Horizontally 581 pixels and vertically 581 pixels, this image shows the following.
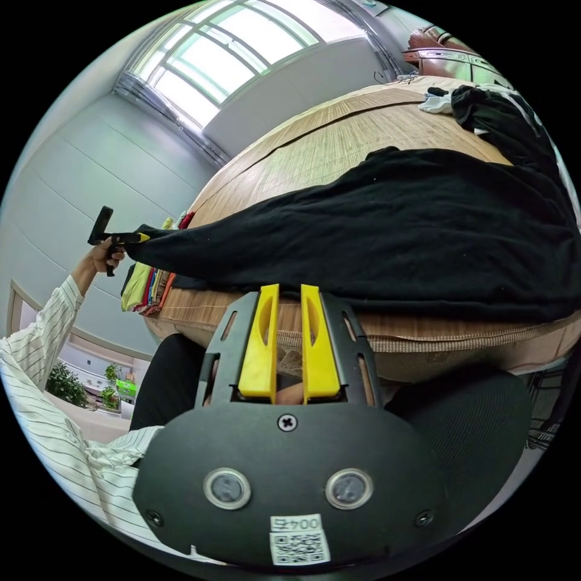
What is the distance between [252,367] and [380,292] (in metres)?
0.152

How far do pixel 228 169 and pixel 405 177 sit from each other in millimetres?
1697

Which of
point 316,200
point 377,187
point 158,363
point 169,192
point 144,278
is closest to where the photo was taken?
point 377,187

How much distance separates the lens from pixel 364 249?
0.193 metres

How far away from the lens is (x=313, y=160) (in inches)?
16.46

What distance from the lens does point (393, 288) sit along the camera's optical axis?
0.159 metres

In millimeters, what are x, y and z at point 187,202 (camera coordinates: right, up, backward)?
(-1603, 1416, -2080)

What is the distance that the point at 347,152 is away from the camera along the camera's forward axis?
1.117 ft

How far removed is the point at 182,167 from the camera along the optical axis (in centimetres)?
192.3

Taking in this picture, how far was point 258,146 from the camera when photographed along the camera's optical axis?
1.106m

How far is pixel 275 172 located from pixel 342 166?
31.7cm

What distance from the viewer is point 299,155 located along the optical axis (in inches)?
19.49

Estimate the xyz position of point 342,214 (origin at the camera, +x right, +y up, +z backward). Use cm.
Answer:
(7.6, 11.9, -22.8)

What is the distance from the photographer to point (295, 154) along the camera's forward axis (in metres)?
0.529

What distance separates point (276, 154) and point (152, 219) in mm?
2083

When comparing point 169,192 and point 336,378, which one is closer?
point 336,378

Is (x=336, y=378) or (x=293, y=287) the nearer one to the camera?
(x=336, y=378)

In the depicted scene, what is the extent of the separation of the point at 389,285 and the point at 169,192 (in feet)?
9.638

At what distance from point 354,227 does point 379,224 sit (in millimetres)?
34

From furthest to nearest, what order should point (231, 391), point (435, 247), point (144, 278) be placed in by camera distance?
1. point (144, 278)
2. point (435, 247)
3. point (231, 391)

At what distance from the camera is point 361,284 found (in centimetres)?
18.1

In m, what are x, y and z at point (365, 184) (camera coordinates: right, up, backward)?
(0.121, 0.179, -0.226)

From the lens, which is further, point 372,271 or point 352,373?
point 372,271
